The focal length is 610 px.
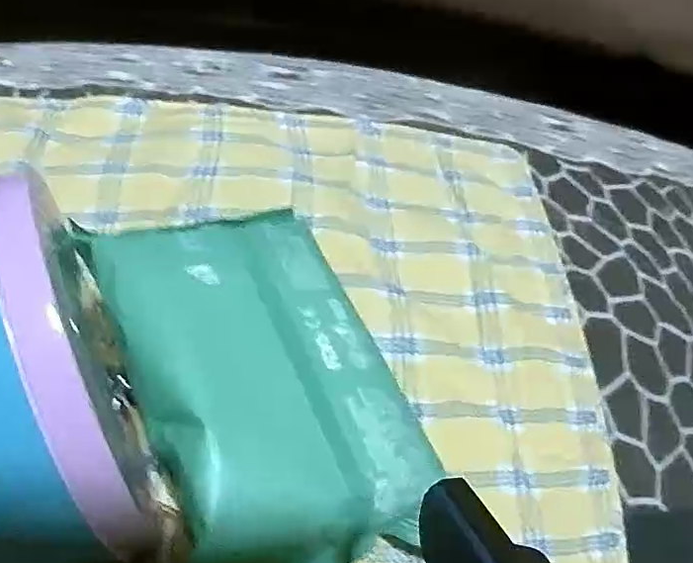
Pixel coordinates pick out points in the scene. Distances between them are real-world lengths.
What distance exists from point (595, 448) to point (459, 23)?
0.716 m

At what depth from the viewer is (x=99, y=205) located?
0.855 ft

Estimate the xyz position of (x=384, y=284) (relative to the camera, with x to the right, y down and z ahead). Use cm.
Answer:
(1.7, 0.1, 27.2)

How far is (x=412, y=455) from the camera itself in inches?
7.22

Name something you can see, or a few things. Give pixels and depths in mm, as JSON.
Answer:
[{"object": "green packet", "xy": [273, 393], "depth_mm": 169}, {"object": "yellow checked cloth", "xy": [441, 234], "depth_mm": 303}]

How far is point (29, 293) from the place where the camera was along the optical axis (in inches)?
4.11

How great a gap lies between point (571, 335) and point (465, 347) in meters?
0.063

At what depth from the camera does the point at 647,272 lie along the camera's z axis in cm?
33.5

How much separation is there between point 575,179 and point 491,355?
16.9 cm

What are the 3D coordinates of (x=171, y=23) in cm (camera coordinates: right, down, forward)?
(-23.2, -37.5, 79.7)

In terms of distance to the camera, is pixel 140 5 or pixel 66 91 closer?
pixel 66 91

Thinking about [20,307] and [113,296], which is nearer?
[20,307]

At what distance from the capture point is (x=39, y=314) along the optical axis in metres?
0.104

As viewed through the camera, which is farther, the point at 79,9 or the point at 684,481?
the point at 79,9

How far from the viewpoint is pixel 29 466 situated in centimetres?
10.1

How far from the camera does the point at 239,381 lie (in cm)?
16.6

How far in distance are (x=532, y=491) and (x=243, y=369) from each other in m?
0.132

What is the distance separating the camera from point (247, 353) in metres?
0.173
